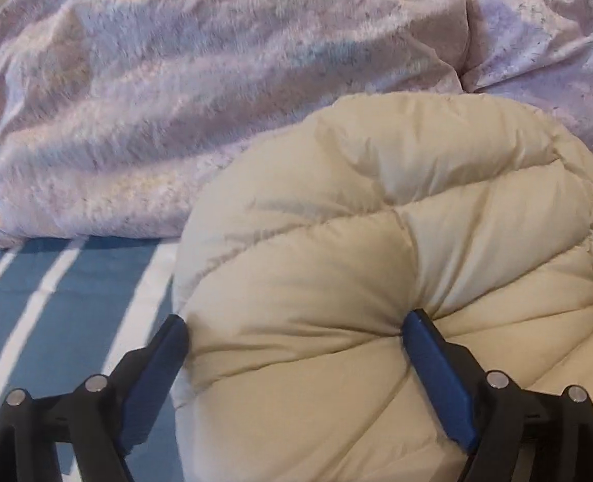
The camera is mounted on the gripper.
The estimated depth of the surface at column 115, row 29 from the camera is 8 inches.
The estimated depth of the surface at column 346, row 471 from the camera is 3 inches.
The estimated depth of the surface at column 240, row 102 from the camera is 9 inches.
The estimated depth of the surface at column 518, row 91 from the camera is 9 inches.
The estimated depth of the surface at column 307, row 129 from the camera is 5 inches.
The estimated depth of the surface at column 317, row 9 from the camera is 8 inches.
